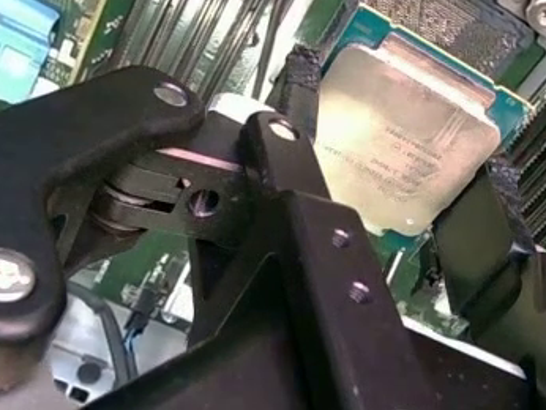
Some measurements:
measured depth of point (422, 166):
145 mm.
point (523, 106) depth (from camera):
142 mm.
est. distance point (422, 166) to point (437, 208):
13 mm.
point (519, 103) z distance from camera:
142 mm.
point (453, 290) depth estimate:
136 mm.
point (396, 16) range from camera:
172 mm.
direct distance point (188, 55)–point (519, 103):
97 mm.
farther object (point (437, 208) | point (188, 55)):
Point (188, 55).
